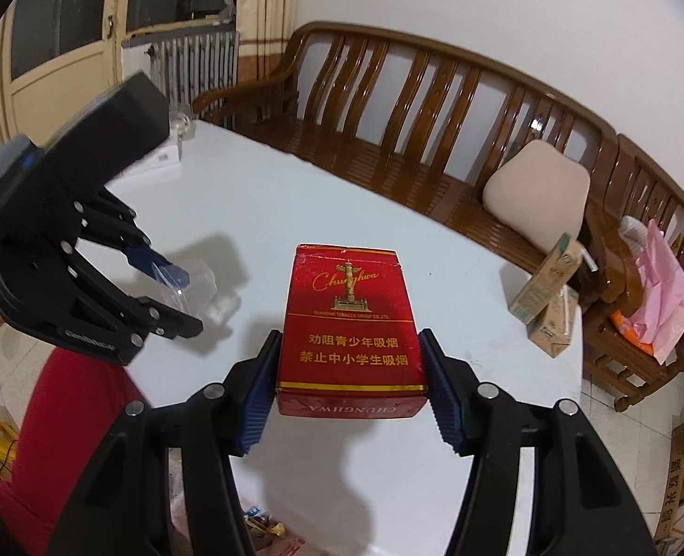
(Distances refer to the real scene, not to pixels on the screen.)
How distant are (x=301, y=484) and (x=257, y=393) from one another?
18.7 centimetres

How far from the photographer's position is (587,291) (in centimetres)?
60.9

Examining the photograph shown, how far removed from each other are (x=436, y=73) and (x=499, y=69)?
11.41 inches

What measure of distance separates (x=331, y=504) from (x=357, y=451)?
58 mm

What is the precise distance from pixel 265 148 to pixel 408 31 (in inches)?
40.37

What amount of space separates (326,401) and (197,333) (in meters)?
0.125

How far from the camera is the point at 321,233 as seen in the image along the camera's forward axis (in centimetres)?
41.7

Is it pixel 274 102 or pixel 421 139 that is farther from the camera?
pixel 274 102

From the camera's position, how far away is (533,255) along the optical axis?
0.864 meters

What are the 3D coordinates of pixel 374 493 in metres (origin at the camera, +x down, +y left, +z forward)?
(0.192, -0.026, 0.201)

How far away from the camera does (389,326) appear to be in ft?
0.374

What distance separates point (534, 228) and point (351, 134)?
3.089 feet

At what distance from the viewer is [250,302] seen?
0.321 m

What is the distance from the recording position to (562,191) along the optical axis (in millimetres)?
777

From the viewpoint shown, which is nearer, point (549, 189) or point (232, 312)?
point (232, 312)

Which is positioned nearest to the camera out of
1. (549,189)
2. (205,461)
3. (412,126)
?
(205,461)

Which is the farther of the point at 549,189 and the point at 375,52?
the point at 375,52

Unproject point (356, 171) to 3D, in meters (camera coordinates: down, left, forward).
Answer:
(-0.413, -0.055, 1.063)

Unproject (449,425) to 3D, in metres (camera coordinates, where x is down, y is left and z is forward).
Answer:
(0.044, -0.031, 0.072)

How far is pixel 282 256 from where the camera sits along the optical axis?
14.77 inches

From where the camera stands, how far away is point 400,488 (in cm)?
20.5

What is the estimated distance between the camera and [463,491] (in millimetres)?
201

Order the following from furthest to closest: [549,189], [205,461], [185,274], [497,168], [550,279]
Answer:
1. [497,168]
2. [549,189]
3. [550,279]
4. [185,274]
5. [205,461]
